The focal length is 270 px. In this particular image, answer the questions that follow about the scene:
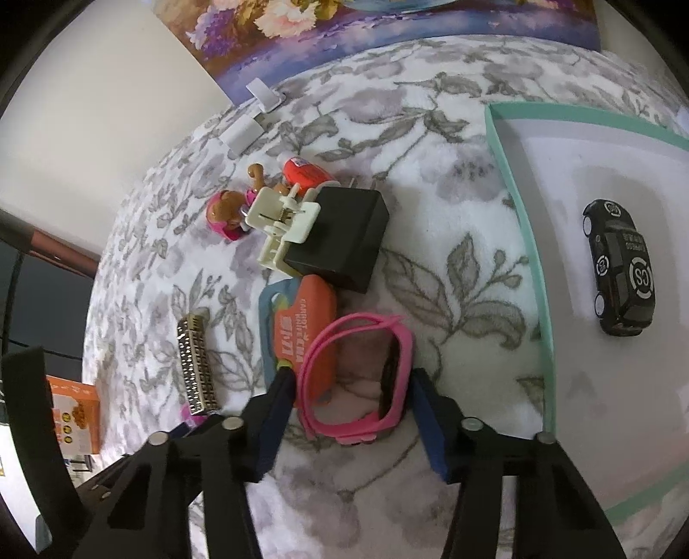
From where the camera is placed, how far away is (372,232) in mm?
135

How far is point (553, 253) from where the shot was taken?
4.15 inches

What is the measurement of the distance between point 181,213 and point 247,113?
16.6cm

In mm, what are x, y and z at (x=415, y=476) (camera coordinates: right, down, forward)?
(34, 88, 110)

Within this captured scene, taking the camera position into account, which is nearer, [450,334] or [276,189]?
[450,334]

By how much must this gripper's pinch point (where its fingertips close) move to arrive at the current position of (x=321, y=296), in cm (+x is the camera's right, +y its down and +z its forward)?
(-1.5, -4.0, 0.6)

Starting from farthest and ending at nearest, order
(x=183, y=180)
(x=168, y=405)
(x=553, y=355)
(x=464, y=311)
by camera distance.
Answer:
(x=183, y=180) → (x=168, y=405) → (x=464, y=311) → (x=553, y=355)

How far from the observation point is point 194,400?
16.0 cm

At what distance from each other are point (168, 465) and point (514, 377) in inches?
5.59

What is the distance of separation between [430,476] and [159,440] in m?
0.120

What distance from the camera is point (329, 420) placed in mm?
135

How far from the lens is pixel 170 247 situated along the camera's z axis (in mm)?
255

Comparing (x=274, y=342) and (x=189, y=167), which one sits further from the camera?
(x=189, y=167)

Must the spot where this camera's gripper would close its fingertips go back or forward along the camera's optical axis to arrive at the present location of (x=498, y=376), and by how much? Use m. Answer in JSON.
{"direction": "back", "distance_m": 0.021}

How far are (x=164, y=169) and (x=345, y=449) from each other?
544 mm

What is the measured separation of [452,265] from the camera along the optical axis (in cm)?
13.0

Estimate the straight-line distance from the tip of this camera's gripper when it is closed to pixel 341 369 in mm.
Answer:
12

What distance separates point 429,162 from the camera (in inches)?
5.89

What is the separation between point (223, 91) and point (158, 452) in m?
0.468

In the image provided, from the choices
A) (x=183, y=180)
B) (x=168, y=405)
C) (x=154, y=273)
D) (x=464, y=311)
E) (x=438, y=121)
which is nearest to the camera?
(x=464, y=311)

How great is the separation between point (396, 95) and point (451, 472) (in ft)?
0.835

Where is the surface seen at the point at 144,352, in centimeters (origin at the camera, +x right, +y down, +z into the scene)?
(-23.1, 5.6, 23.0)

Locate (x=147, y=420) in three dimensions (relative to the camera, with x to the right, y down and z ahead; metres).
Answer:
(-0.223, 0.130, 0.207)

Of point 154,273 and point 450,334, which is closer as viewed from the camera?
point 450,334

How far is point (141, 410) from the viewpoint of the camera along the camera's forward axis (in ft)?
0.703

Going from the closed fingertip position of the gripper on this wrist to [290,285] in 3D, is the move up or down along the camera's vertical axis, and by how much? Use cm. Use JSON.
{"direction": "up", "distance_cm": 4.6}

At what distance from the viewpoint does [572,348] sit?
0.092 m
